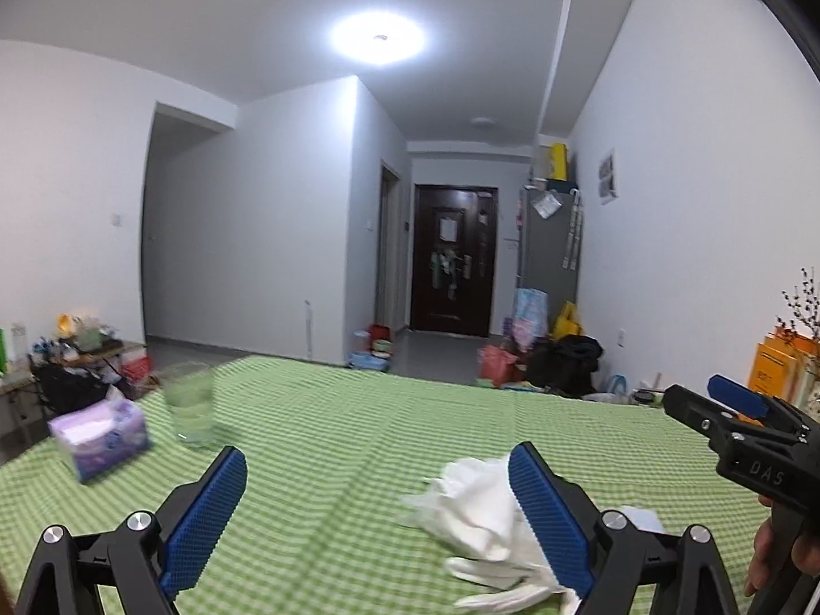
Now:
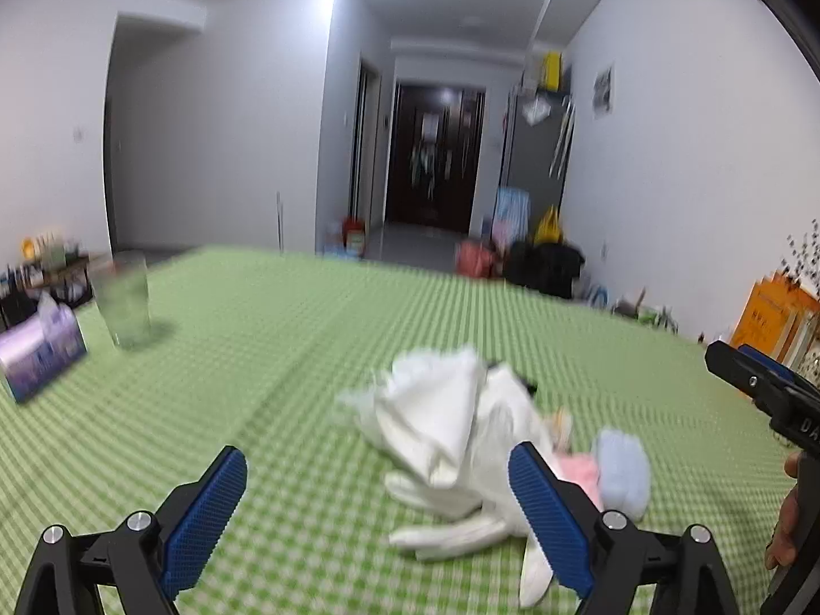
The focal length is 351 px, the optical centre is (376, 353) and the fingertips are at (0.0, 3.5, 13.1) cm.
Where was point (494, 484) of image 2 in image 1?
[536, 558]
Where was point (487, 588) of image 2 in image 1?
out of view
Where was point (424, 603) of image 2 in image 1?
out of view
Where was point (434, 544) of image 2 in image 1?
[488, 606]
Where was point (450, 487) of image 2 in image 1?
[501, 561]
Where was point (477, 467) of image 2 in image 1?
[522, 546]
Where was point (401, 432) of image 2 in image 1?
[460, 524]
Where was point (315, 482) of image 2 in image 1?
[387, 567]
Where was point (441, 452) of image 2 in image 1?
[493, 536]
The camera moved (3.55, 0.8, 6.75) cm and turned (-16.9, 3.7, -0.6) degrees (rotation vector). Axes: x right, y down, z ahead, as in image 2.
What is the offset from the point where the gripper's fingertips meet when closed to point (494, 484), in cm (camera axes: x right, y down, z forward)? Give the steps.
In image 1: (536, 558)
Lens distortion: too large to triangulate
Depth ≈ 19.4 cm
Right of the camera ≈ 7.2 cm
Down from the camera ≈ 8.0 cm
From the fingertips = (right, down, depth) - fingertips = (7.2, 8.0, 19.4) - (0.0, 3.5, 13.1) = (7.2, 4.5, 6.3) cm
Would the fingertips close on that exact spot? no
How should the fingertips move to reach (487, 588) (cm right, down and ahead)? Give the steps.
In image 1: out of view, so can't triangulate
Depth ≈ 18.1 cm
Right of the camera ≈ 7.2 cm
Down from the camera ≈ 15.2 cm
From the fingertips = (right, down, depth) - fingertips = (7.2, 15.2, 18.1) - (0.0, 3.5, 13.1) = (7.2, 11.7, 5.0) cm
Would the fingertips close on that exact spot? no
